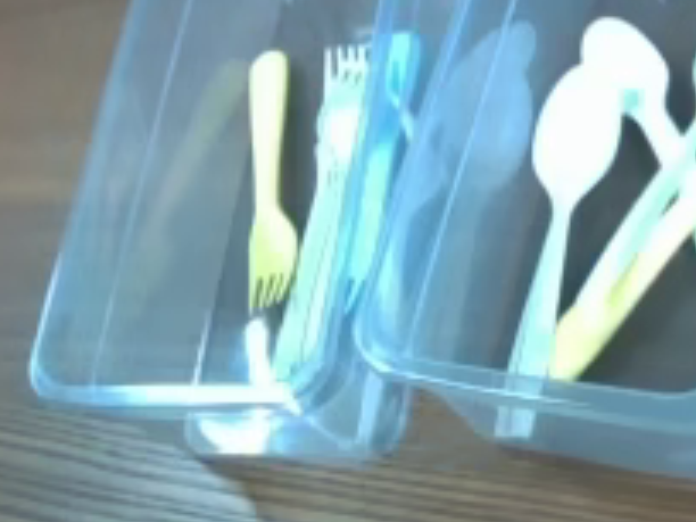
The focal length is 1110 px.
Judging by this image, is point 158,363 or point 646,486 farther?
point 158,363

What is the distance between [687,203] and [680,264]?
0.080 feet

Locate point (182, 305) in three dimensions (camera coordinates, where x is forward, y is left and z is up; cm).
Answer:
(52.3, 7.8, -2.1)

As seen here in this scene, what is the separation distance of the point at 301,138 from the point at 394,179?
0.124 meters

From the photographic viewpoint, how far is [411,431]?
462mm

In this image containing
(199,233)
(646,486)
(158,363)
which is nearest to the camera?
(646,486)

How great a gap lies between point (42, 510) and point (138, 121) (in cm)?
18.9

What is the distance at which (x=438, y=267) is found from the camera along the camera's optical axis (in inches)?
17.11

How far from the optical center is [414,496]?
44.7cm

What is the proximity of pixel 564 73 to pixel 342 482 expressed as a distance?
0.207 meters

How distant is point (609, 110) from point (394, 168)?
0.101 metres

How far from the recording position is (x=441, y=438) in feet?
1.494

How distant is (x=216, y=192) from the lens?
0.562 metres

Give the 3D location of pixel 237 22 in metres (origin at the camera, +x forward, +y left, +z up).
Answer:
(0.582, 0.057, 0.123)

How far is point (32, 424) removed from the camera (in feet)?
1.805

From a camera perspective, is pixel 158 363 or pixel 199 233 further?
pixel 199 233

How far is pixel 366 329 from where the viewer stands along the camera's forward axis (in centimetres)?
39.3

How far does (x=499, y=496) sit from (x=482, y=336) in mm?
67

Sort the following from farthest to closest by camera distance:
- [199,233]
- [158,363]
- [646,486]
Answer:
[199,233], [158,363], [646,486]

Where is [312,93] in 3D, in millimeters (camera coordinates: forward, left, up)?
(577, 18, 86)

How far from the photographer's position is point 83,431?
53.6 cm

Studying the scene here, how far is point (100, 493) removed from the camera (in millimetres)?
513
